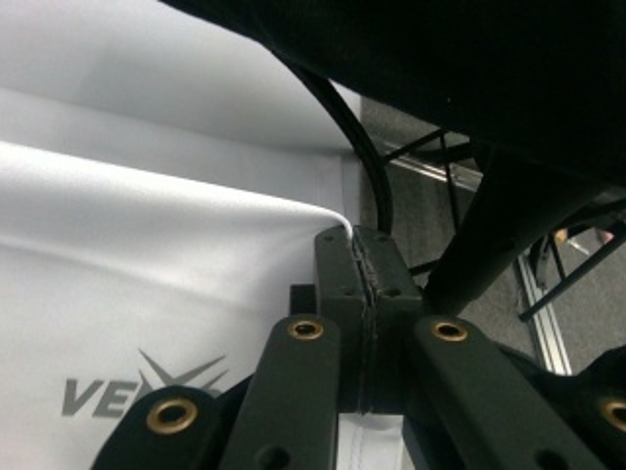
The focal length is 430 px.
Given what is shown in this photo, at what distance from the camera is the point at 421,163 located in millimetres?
1360

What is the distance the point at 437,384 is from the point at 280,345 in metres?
0.025

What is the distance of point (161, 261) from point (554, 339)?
48.95 inches

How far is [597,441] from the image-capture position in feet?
0.176

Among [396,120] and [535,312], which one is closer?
[535,312]

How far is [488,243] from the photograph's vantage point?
0.387 m

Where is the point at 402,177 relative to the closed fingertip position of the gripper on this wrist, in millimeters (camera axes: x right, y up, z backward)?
(263, 184, -1189)

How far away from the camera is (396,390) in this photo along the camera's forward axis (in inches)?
3.28

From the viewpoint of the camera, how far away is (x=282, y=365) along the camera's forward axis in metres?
0.064

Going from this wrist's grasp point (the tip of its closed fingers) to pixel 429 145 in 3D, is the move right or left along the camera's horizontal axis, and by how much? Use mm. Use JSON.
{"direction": "right", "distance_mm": 359}

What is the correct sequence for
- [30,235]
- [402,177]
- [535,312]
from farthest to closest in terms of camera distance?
[402,177], [535,312], [30,235]

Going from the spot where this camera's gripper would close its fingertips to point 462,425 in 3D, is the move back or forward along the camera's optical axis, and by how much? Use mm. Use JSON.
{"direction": "back", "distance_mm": 59}

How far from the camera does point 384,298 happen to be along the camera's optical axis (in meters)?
0.082

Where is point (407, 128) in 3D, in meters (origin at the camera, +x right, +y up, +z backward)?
(0.320, 0.360, -1.434)

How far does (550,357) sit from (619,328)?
1.226 ft

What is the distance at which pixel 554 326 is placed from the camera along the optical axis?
1171mm

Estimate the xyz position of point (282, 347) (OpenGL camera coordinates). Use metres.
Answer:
(-0.005, -0.018, -0.069)

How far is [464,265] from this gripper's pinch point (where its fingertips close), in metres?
0.339

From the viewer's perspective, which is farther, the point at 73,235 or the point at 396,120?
the point at 396,120

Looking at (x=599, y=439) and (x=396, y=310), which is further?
(x=396, y=310)

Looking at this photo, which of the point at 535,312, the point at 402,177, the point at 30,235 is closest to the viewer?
the point at 30,235

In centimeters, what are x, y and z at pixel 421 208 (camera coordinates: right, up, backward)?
(31.8, 7.7, -124.7)

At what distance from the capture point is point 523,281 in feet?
3.908

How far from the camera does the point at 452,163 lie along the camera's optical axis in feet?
4.443

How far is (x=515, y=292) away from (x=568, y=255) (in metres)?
0.223

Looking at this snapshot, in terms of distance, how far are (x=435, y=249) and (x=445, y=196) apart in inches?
8.54
